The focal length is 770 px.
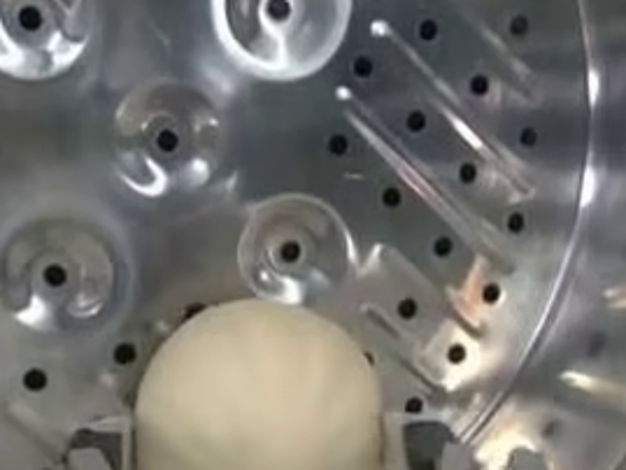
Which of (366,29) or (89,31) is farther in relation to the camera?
(366,29)

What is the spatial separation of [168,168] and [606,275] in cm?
13.9

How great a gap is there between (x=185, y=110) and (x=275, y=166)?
0.033 metres

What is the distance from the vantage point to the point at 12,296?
219mm

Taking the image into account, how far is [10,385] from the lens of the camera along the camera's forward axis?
22.2 cm

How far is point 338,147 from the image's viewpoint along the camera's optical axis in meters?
0.246

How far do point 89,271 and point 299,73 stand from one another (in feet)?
0.286

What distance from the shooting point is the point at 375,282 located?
25.2 centimetres

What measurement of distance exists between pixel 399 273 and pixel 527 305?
0.046m

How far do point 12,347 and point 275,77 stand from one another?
0.114 meters

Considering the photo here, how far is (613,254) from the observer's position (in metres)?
0.248

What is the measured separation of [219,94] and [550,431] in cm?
14.4

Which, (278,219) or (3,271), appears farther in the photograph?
(278,219)

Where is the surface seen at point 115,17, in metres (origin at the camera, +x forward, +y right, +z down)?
(0.217, -0.057, -0.063)

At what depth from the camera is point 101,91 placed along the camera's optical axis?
0.219 m

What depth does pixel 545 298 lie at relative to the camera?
264 mm

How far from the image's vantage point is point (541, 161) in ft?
0.850

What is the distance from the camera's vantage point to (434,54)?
0.248 meters

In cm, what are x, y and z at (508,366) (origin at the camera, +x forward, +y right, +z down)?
(26.6, 6.5, 4.4)

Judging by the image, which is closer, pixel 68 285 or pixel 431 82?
pixel 68 285

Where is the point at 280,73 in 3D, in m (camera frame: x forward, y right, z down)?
(0.234, -0.011, -0.049)
